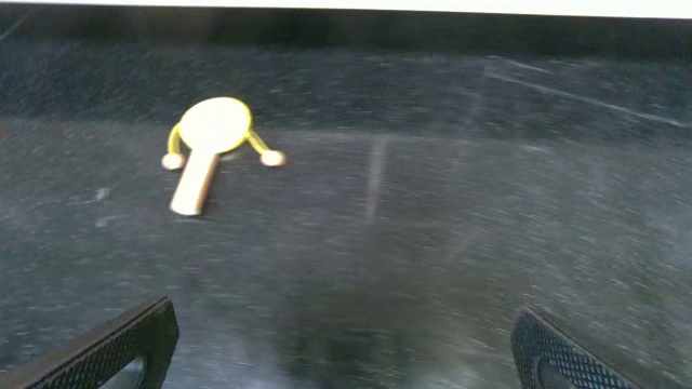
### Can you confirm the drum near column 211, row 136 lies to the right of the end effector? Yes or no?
no

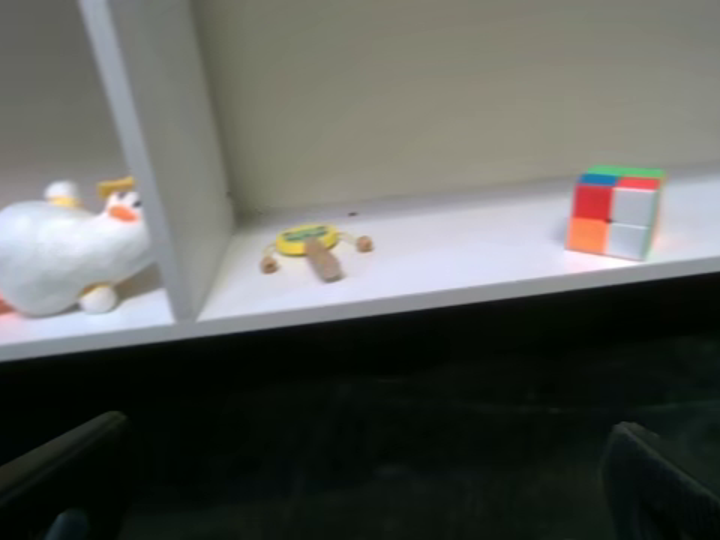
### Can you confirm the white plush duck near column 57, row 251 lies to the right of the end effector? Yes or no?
no

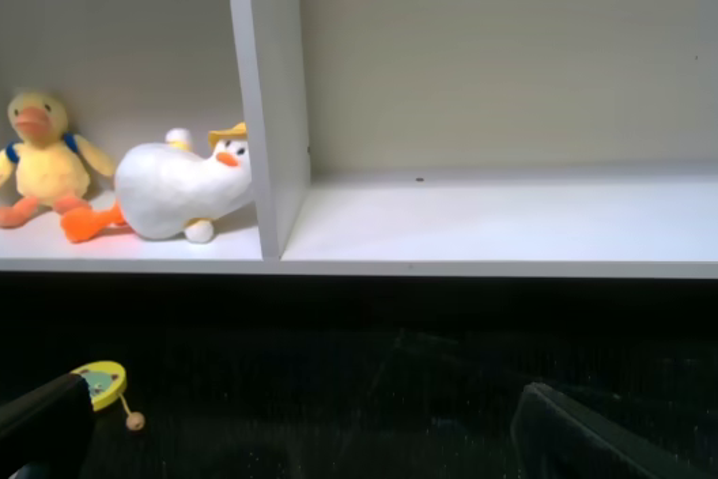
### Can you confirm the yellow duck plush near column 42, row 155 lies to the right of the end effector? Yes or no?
no

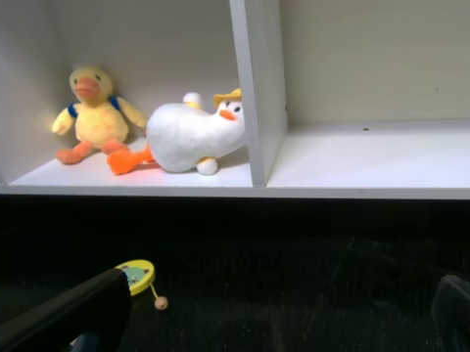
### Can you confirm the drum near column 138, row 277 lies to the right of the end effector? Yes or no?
no

